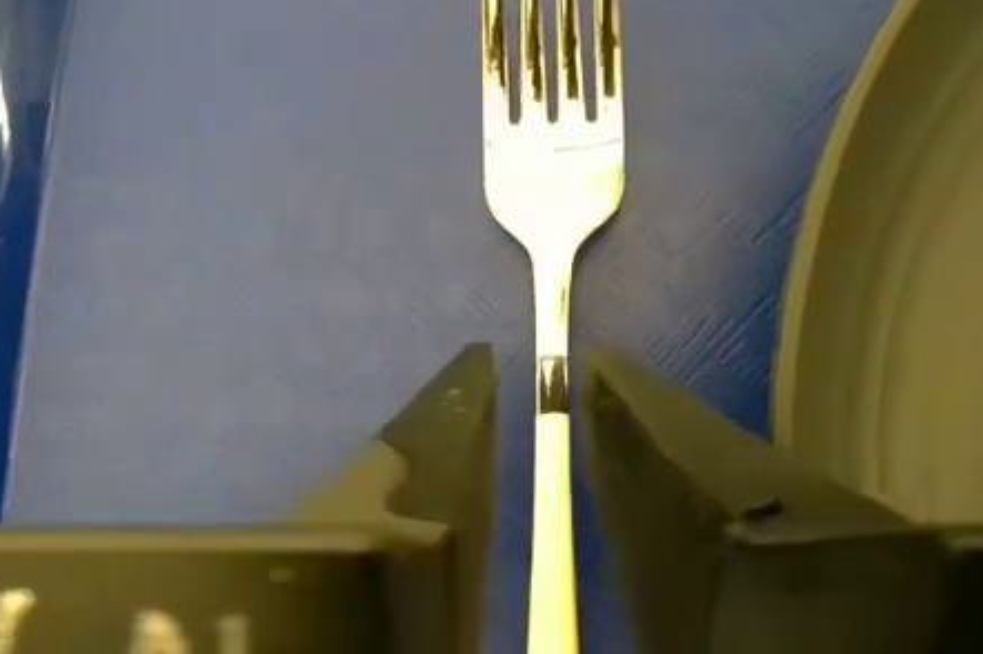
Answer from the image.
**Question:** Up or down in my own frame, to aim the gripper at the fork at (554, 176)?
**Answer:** up

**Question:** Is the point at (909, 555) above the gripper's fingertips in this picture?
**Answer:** no

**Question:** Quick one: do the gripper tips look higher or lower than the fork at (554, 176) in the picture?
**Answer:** lower

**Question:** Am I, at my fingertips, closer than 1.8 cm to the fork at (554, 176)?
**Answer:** no

